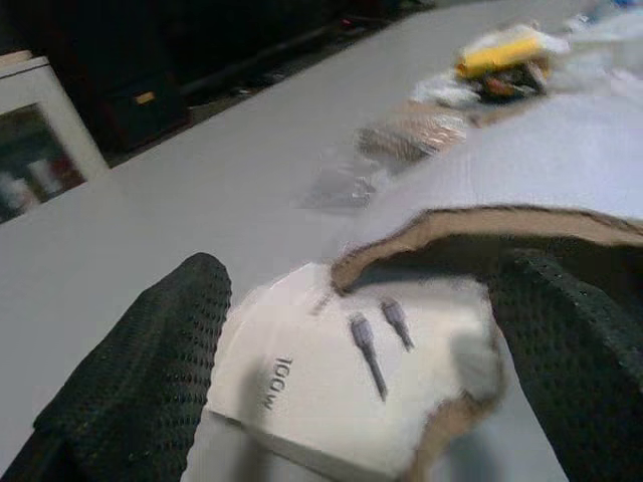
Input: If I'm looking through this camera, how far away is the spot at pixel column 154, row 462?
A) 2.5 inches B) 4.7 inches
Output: A) 2.5 inches
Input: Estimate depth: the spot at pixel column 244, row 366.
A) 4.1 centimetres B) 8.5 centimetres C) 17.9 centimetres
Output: C) 17.9 centimetres
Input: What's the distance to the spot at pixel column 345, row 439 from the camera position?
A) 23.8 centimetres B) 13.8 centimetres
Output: B) 13.8 centimetres
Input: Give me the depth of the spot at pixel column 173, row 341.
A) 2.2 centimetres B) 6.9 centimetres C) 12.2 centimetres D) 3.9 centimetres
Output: B) 6.9 centimetres
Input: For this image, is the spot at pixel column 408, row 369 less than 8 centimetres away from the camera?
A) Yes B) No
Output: B) No
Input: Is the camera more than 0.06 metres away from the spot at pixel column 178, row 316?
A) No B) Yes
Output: B) Yes
